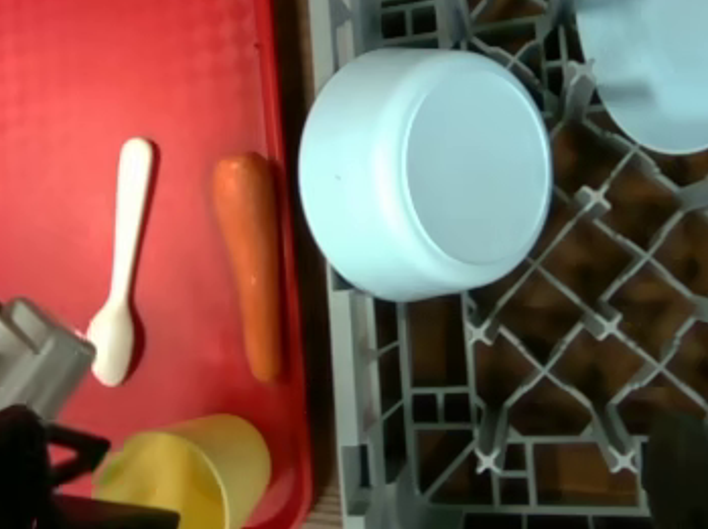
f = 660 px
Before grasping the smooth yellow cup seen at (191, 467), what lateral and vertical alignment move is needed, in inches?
3.0 left, 7.3 down
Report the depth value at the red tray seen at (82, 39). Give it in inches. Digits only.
17.6
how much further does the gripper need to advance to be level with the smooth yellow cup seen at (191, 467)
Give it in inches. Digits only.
6.6
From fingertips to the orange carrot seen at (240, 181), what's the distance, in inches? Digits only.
11.2
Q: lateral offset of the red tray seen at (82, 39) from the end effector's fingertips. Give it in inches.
7.1 left
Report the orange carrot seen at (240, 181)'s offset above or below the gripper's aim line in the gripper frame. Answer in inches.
2.9 down
